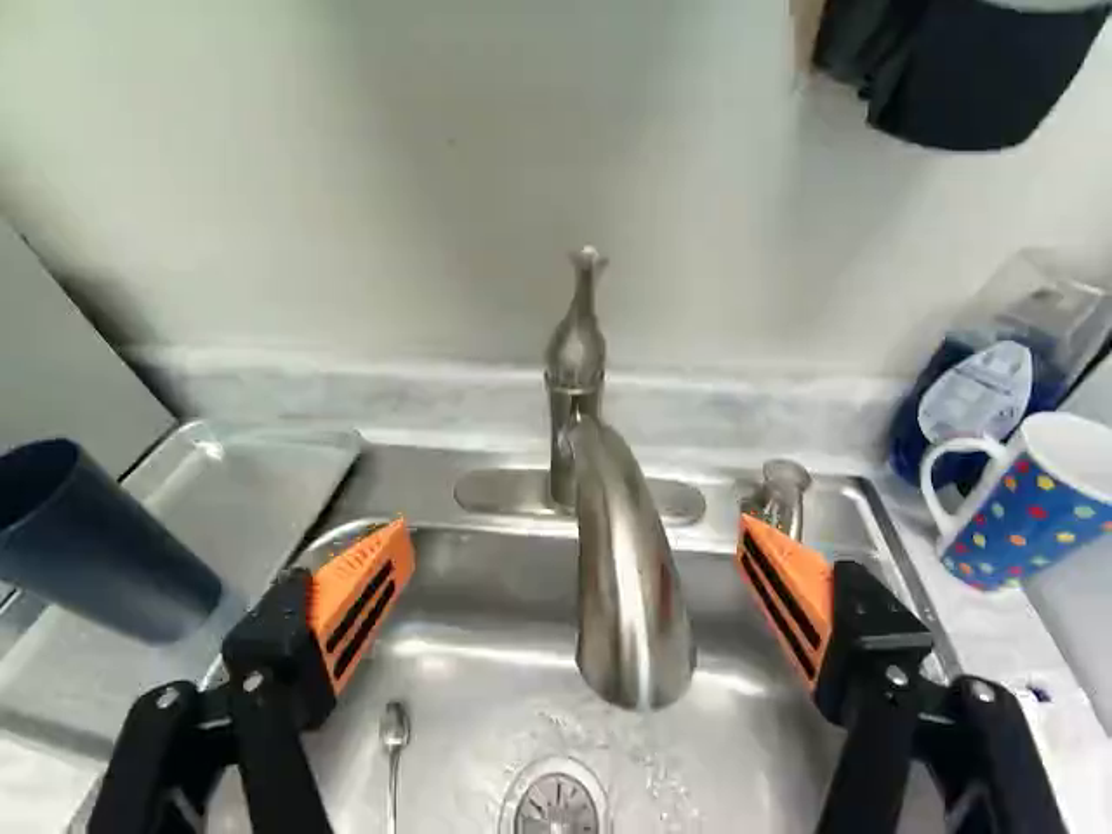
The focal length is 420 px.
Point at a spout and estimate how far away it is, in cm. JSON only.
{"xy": [635, 655], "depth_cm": 15.9}
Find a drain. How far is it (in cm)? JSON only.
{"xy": [553, 798], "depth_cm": 43.4}
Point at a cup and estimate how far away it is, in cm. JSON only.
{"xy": [1039, 503], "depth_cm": 28.3}
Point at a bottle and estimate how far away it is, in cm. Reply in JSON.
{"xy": [1020, 343], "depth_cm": 31.4}
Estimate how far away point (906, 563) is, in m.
0.381
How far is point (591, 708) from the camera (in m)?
0.484
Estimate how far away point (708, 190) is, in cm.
32.6
